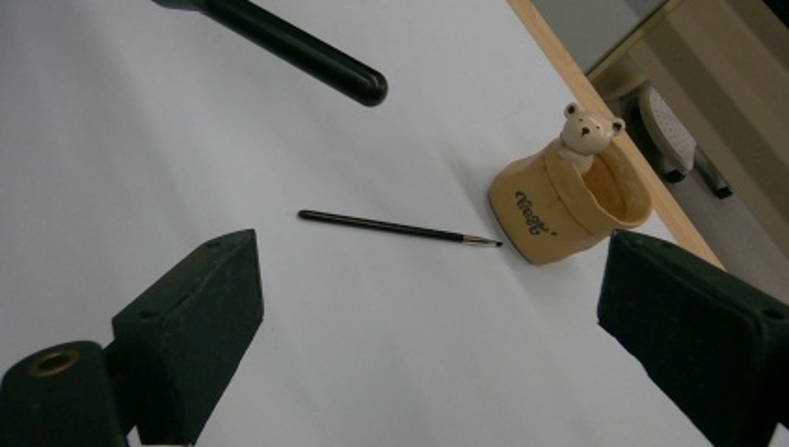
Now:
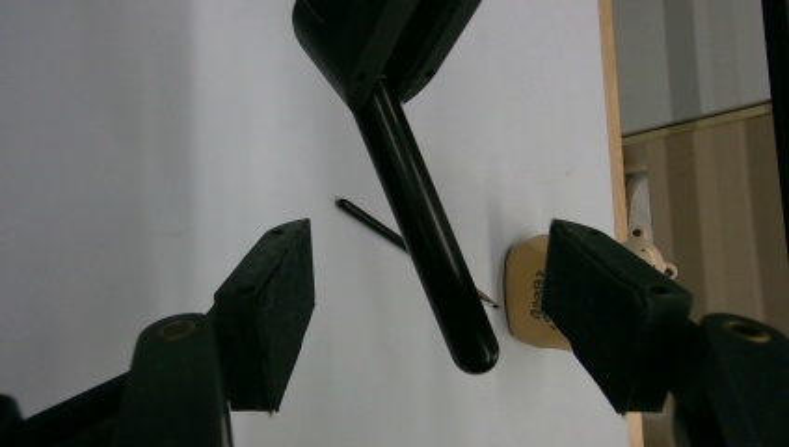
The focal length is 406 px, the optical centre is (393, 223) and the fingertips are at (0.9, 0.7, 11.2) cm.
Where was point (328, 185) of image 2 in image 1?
[283, 200]
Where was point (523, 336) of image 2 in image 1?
[537, 256]
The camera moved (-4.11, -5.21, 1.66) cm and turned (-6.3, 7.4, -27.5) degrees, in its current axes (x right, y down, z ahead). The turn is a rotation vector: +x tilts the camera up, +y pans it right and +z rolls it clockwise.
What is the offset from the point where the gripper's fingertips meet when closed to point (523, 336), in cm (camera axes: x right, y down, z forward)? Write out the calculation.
Same point in image 1: (537, 256)
Lens distortion: small
Without the rotation = (537, 256) rotated by (6.3, -7.4, 27.5) degrees = (461, 261)
Shift in y = 261 - 336 = -75 px
Pixels from centre = 261 - 223 = 38 px
Depth = (focal length * move down - pixels from centre * move ahead) / shift = (406 * (-5.21) - 38 * 1.66) / (-75) = (-2115.26 - 63.08) / (-75) = -2178.34 / (-75) = 29.0 cm
Right of the camera = (x - centre x) * depth / focal length = (523 - 393) * 29.0 / 406 = 9.3 cm
Down from the camera = (y - centre y) * depth / focal length = (336 - 223) * 29.0 / 406 = 8.1 cm
Offset = (right, down, depth) - fingertips = (9.3, 8.1, 29.0) - (0.9, 0.7, 11.2) = (8.4, 7.4, 17.8) cm
Would the fingertips close on that exact spot? no
